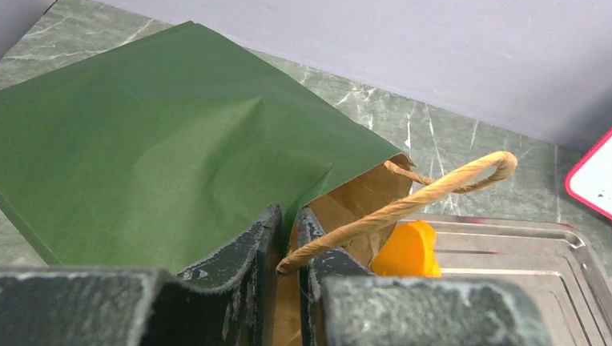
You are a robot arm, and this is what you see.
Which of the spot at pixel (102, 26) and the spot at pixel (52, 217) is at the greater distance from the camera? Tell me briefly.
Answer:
Farther: the spot at pixel (102, 26)
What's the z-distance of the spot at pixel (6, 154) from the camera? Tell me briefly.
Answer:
0.199 m.
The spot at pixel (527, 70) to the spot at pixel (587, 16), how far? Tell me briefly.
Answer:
I get 0.086 m.
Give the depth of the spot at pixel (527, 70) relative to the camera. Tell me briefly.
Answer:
0.484 m or so.
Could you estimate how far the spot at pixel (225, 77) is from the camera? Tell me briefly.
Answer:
It's roughly 0.235 m from the lens.
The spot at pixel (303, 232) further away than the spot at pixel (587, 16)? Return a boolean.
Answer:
False
